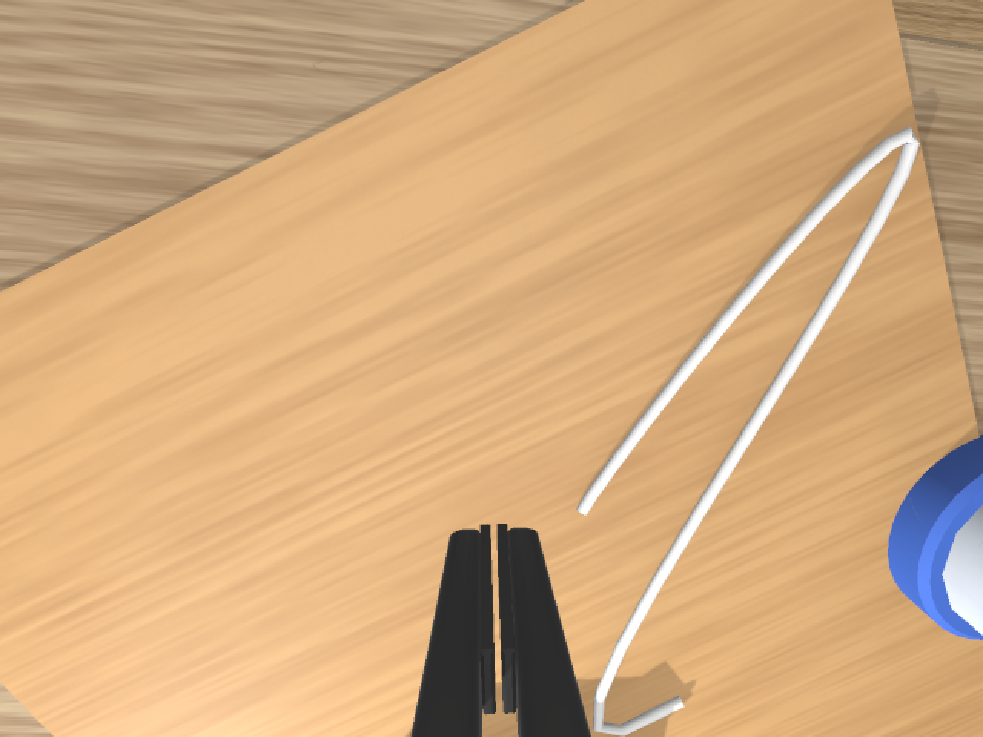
1. Which is nearer the gripper, the point at (662, 221) or the point at (949, 238)?
the point at (662, 221)
2. What is the remaining forward travel for the fingers to reach the point at (575, 453)?
12.7 centimetres
3. Could you work out how far sideways the hand has to go to line up with the point at (575, 453)?
right 3.3 centimetres
